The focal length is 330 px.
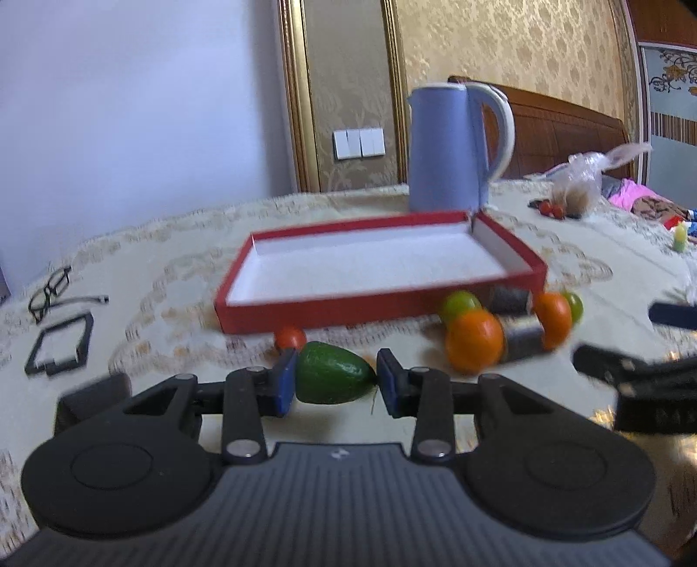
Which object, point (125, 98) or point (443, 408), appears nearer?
point (443, 408)

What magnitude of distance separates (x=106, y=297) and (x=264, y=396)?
15.25 inches

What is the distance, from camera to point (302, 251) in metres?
0.432

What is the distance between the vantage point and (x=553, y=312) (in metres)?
0.202

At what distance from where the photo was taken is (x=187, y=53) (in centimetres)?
77.2

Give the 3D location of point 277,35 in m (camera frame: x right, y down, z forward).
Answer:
(-0.194, -0.751, 0.794)

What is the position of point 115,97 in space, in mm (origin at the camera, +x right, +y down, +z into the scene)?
(-722, -574, 739)

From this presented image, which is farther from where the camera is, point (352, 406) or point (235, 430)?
point (352, 406)

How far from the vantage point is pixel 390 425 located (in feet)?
0.590

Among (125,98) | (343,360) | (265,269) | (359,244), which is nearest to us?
(343,360)

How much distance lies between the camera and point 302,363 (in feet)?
0.458

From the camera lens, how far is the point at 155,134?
84.2 centimetres

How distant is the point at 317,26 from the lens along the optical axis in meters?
0.798

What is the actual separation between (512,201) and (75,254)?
99.6 centimetres

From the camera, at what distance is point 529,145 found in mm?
1178

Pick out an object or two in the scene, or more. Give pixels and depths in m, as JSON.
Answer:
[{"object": "green avocado", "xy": [333, 372], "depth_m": 0.138}, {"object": "small red tomato", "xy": [290, 337], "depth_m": 0.238}, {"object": "red box", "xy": [374, 302], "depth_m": 0.266}]

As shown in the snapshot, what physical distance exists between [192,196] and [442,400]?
105.7 cm

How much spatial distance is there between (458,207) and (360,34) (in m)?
0.763
